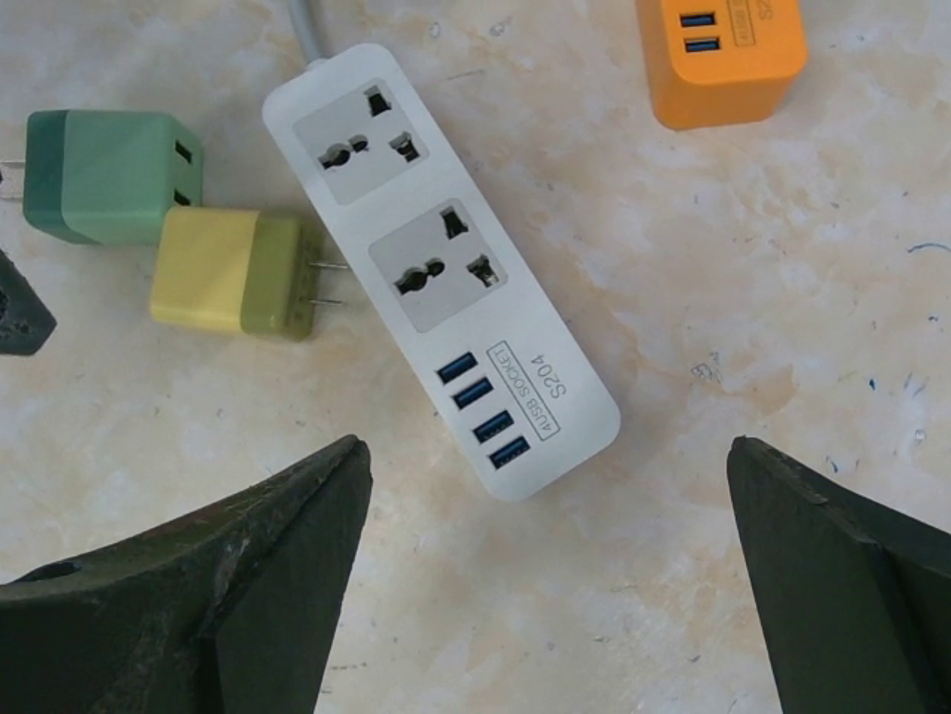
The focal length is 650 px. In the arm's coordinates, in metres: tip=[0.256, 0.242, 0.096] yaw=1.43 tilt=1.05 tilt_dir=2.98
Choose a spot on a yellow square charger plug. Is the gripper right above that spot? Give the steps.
Yellow square charger plug: at (235, 264)
Spot straight below the gripper: (549, 456)
Error right in the picture ≈ -0.103 m
Error up in the picture ≈ 0.061 m
Picture right, in the arm's axes = (cos(yaw), sin(yaw)) = (cos(1.43), sin(1.43)) = (0.140, 0.990)
Picture up, in the arm's axes = (-sin(yaw), cos(yaw)) = (-0.990, 0.140)
Move = error right × picture right + error up × picture up = -0.103 × (0.140, 0.990) + 0.061 × (-0.990, 0.140) = (-0.075, -0.093) m
Target = tip + move = (0.256, 0.242) + (-0.075, -0.093) = (0.181, 0.149) m
Length of the move = √((-0.075)² + (-0.093)²) = 0.119 m
Lined up (within 0.02 m)? 0.119 ≥ 0.02, so no
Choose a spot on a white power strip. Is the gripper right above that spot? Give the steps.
White power strip: at (511, 383)
Spot straight below the gripper: (549, 456)
Error right in the picture ≈ -0.012 m
Error up in the picture ≈ 0.022 m
Picture right, in the arm's axes = (cos(yaw), sin(yaw)) = (cos(1.43), sin(1.43)) = (0.140, 0.990)
Picture up, in the arm's axes = (-sin(yaw), cos(yaw)) = (-0.990, 0.140)
Move = error right × picture right + error up × picture up = -0.012 × (0.140, 0.990) + 0.022 × (-0.990, 0.140) = (-0.023, -0.009) m
Target = tip + move = (0.256, 0.242) + (-0.023, -0.009) = (0.233, 0.233) m
Length of the move = √((-0.023)² + (-0.009)²) = 0.025 m
Lined up (within 0.02 m)? 0.025 ≥ 0.02, so no
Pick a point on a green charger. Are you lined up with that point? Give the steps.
Green charger: at (113, 162)
Spot straight below the gripper: (549, 456)
Error right in the picture ≈ -0.146 m
Error up in the picture ≈ 0.095 m
Picture right, in the arm's axes = (cos(yaw), sin(yaw)) = (cos(1.43), sin(1.43)) = (0.140, 0.990)
Picture up, in the arm's axes = (-sin(yaw), cos(yaw)) = (-0.990, 0.140)
Move = error right × picture right + error up × picture up = -0.146 × (0.140, 0.990) + 0.095 × (-0.990, 0.140) = (-0.114, -0.131) m
Target = tip + move = (0.256, 0.242) + (-0.114, -0.131) = (0.142, 0.111) m
Length of the move = √((-0.114)² + (-0.131)²) = 0.174 m
Lined up (within 0.02 m)? 0.174 ≥ 0.02, so no
